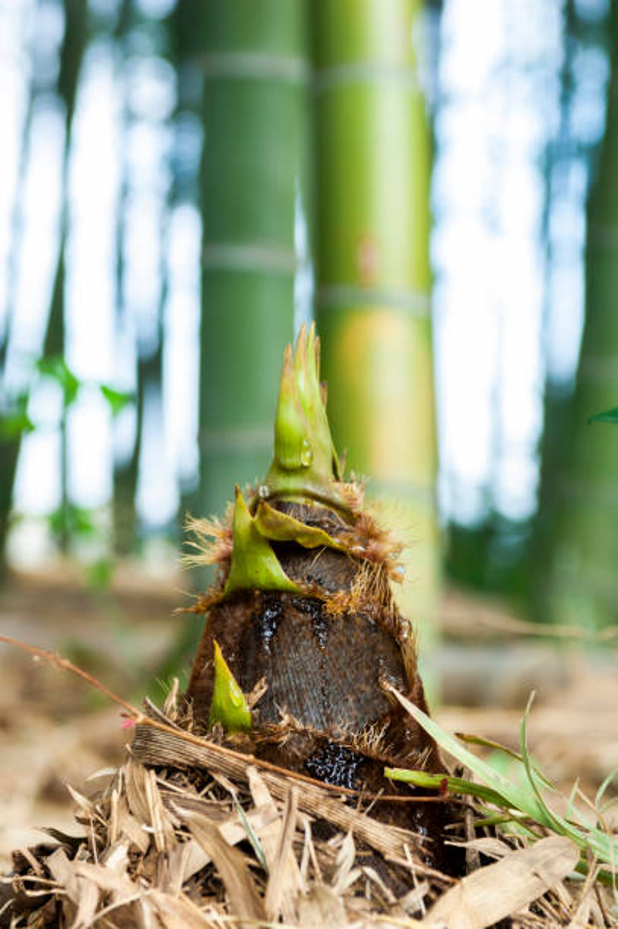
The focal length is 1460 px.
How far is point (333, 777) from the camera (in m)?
0.652
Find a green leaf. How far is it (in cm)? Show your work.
Pixel: (304, 431)
Edges: (301, 328), (307, 498)
Span in the image = √((307 - 301)² + (498 - 328)²) = 170 px
True span ≈ 8.0 cm
Distance = focal length × true span / span in the image = 1460 × 8.0 / 170 = 68.7 cm
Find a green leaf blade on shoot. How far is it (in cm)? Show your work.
Pixel: (228, 699)
Edges: (214, 642), (236, 730)
Span in the image = √((236 - 214)² + (730 - 642)²) = 91 px
True span ≈ 4.0 cm
Distance = focal length × true span / span in the image = 1460 × 4.0 / 91 = 64.2 cm
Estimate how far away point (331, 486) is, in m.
0.693
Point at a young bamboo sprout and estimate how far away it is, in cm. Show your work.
Pixel: (313, 618)
Edges: (286, 354), (427, 859)
Span in the image = √((427 - 286)² + (859 - 354)²) = 524 px
True span ≈ 24.0 cm
Distance = focal length × true span / span in the image = 1460 × 24.0 / 524 = 66.9 cm
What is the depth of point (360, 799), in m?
0.644
